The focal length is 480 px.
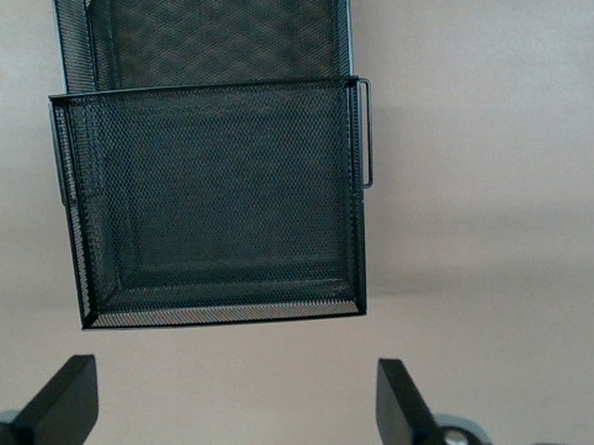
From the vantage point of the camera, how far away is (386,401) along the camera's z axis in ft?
0.460

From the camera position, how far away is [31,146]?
51.7cm

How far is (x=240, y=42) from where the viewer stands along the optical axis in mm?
499

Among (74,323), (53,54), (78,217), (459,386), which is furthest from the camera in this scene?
(459,386)

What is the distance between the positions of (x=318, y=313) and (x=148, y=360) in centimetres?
27.6

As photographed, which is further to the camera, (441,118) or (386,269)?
(386,269)

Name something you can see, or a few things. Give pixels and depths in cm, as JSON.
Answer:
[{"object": "basket", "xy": [208, 146], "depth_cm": 51.9}]

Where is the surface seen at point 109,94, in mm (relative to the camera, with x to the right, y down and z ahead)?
(-151, -103, 369)

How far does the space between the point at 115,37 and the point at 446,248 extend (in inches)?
17.24

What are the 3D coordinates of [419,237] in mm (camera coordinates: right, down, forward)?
(140, 16, 557)

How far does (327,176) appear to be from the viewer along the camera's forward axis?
1.745 feet

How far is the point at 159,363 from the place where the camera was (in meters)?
0.581

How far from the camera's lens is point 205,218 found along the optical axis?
0.536 metres

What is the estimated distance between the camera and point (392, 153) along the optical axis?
0.534 meters

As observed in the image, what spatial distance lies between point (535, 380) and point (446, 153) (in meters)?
0.304

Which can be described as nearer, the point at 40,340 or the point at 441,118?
the point at 441,118

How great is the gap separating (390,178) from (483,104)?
12.9 cm

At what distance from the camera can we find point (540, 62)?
0.517m
